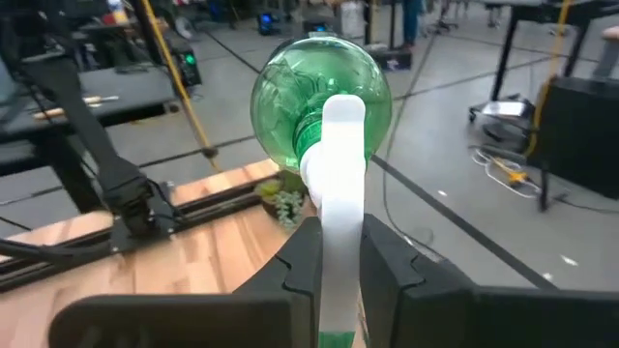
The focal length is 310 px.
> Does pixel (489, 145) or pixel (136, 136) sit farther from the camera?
pixel (136, 136)
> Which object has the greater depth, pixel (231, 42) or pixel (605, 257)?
pixel (231, 42)
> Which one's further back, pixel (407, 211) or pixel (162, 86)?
pixel (407, 211)
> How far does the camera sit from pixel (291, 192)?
0.64 metres
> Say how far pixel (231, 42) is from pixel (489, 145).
5.60 metres
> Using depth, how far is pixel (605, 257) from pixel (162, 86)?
2.16 metres
